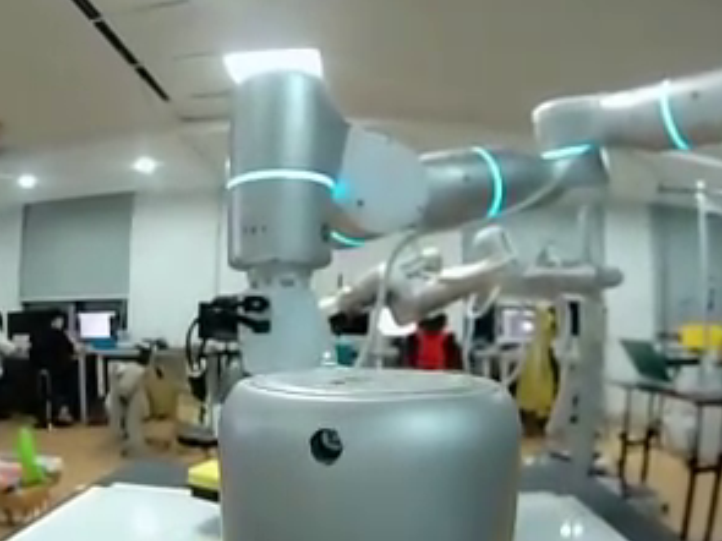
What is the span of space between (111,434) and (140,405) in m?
1.038

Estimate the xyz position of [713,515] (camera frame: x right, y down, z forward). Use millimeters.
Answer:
(1486, 972, 1624)

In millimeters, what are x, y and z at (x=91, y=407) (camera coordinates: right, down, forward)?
(-2709, 1285, 4560)

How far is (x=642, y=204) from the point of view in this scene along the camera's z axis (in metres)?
4.740

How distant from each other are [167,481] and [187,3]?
101.00 inches

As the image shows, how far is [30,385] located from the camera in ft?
14.231

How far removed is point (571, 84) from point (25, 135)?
4287mm

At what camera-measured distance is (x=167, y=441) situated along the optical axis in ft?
11.511

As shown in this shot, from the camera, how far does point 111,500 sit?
510 mm

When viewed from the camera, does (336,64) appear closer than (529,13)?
No

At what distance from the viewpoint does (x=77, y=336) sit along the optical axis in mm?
4599

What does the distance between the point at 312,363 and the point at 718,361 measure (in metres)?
4.570

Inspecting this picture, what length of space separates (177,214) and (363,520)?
17.394ft

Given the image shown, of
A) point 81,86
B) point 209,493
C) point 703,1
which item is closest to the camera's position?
point 209,493

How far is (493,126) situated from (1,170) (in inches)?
181.31

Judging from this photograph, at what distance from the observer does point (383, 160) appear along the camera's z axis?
50.7cm

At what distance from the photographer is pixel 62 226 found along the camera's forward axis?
484.6cm

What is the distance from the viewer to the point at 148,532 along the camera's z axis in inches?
16.87

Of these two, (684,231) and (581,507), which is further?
(684,231)

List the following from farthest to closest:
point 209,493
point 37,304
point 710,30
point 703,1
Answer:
point 37,304
point 710,30
point 703,1
point 209,493

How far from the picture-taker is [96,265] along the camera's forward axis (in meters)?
4.835

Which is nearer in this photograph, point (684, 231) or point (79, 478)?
point (79, 478)

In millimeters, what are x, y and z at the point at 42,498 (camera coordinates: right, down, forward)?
(-1637, 1087, 2084)
